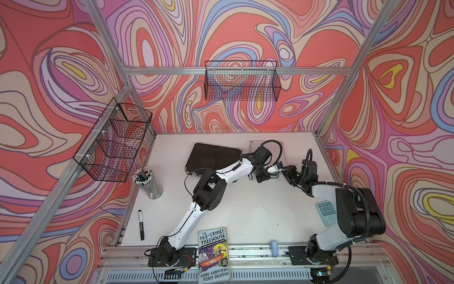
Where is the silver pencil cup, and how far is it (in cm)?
(146, 181), 79.0 cm
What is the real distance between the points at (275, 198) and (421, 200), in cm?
53.8
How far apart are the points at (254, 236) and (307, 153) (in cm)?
45.0
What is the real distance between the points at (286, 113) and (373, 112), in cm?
45.8
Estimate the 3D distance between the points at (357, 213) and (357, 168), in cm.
53.1
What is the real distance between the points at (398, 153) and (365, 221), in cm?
44.7
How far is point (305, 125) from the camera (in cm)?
123.6
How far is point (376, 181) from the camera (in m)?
0.781
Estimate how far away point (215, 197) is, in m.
0.584
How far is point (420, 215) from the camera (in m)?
0.604
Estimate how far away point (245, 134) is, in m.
1.258
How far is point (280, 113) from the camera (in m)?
1.150
